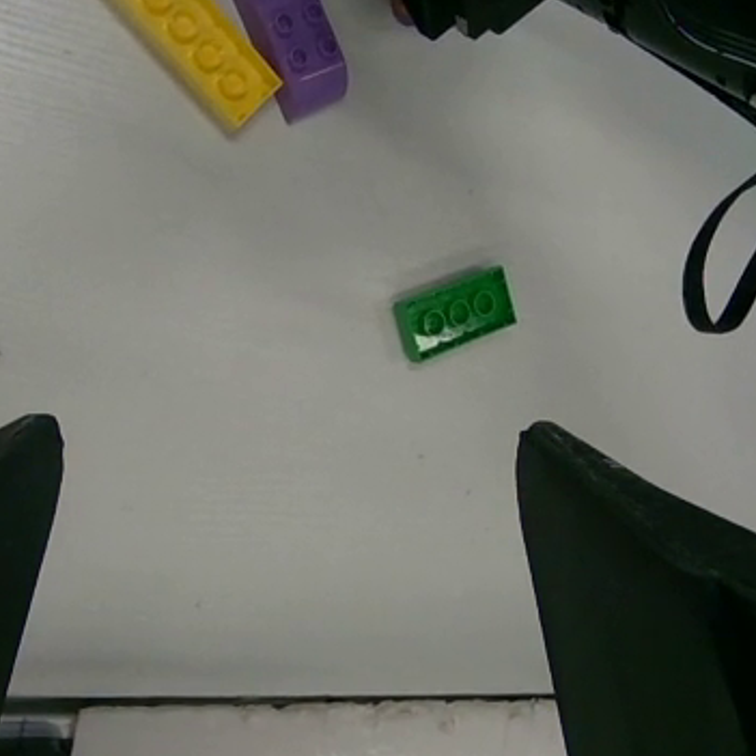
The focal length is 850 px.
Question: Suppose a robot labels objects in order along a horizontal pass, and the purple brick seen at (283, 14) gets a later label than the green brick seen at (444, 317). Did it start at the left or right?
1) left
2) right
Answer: 2

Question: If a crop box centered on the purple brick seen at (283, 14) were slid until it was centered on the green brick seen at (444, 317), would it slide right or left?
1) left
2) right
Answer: 2

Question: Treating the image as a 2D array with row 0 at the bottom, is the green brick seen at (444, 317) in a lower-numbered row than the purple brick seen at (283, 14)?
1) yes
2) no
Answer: 1

